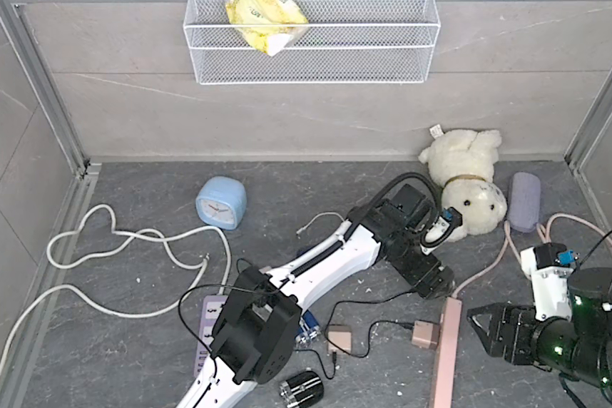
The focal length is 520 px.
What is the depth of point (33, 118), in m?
1.087
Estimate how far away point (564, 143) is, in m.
1.249
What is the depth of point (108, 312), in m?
0.967
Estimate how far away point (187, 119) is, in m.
1.179
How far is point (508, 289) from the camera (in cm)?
101.3
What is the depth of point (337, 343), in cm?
91.5
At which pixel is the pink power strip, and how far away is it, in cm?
(450, 358), 88.5 cm
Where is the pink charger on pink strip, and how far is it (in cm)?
(422, 337), 92.6 cm
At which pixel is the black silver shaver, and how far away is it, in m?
(304, 390), 0.855 m
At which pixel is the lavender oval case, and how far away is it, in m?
(525, 185), 1.150 m
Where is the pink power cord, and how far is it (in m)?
(566, 215), 1.105 m
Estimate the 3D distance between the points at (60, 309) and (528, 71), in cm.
105.3
